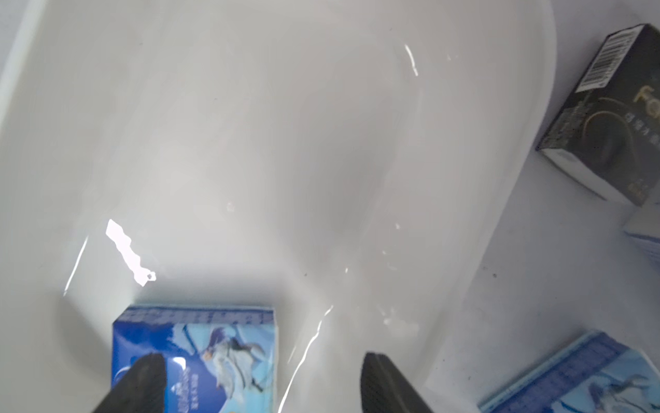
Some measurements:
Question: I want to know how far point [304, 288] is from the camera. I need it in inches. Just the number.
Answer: 7.3

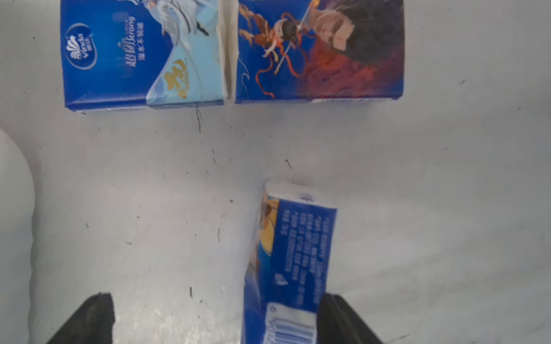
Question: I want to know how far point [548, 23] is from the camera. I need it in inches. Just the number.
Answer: 7.2

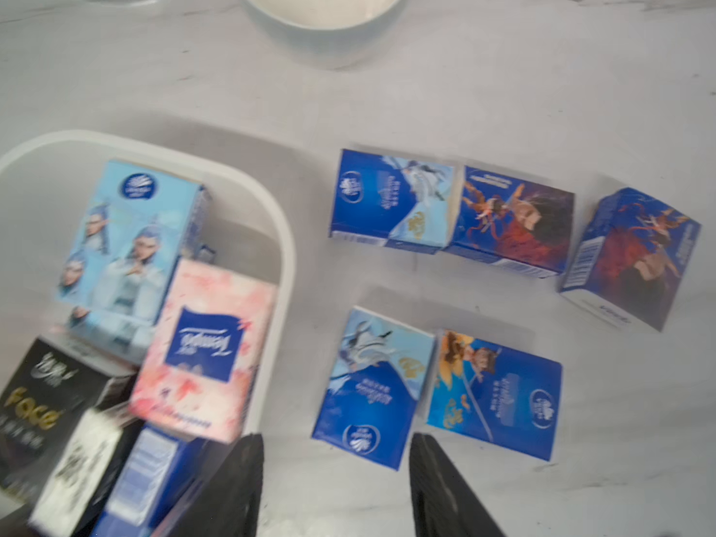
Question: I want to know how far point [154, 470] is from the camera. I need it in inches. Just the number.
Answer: 5.6

